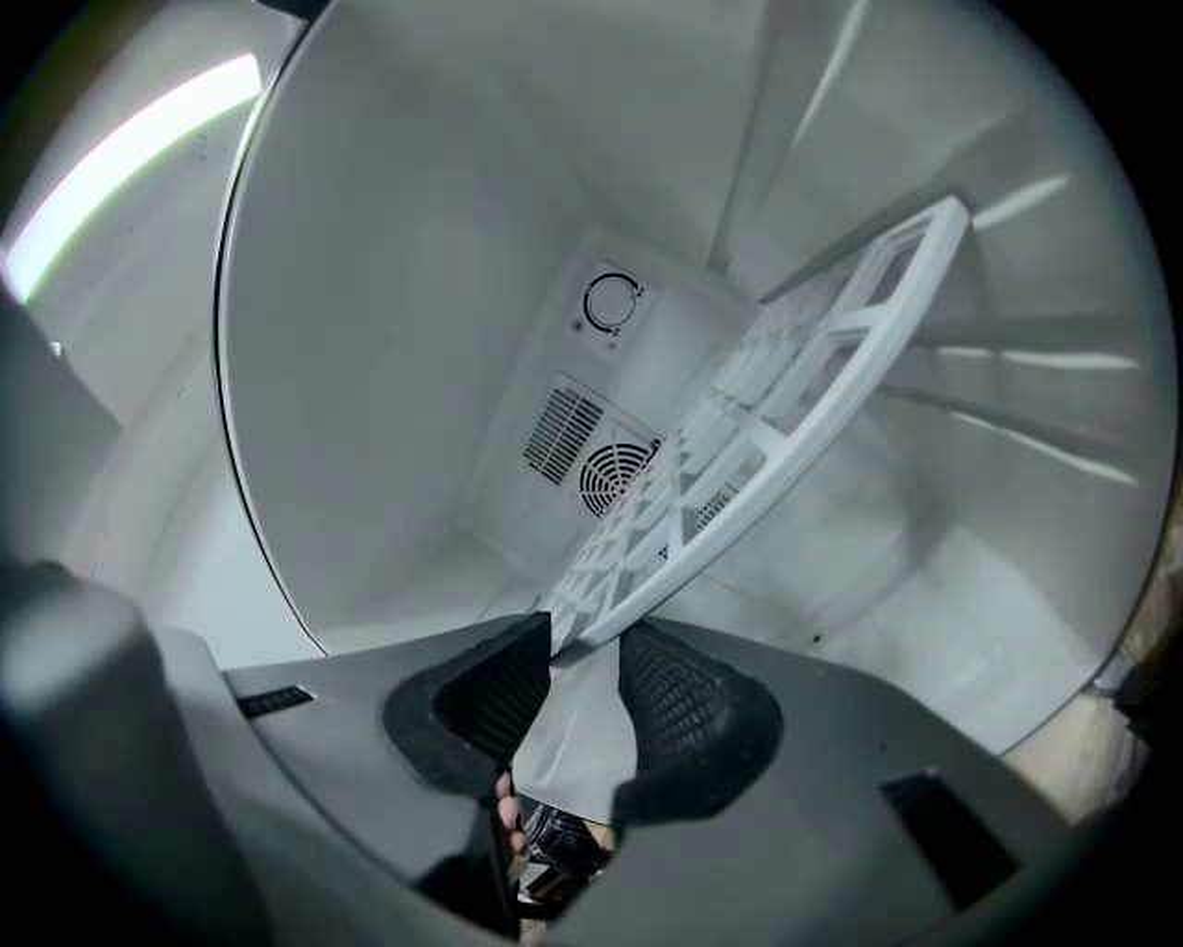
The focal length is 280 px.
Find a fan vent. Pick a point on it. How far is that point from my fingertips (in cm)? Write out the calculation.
Where the fingertips would meet: at (571, 605), depth ≈ 10.7 cm
Fan vent: at (568, 418), depth ≈ 24.5 cm
Ahead = object depth - fingertip depth = 24.5 - 10.7 = 13.8 cm
Right of the fingertips ≈ -1.1 cm
Down from the fingertips ≈ -10.3 cm
Distance = sqrt(ahead^2 + right^2 + down^2) = sqrt(13.8^2 + (-1.1)^2 + (-10.3)^2) = 17.3 cm
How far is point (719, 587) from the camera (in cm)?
26.1
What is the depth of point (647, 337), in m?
0.199
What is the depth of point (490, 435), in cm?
27.3
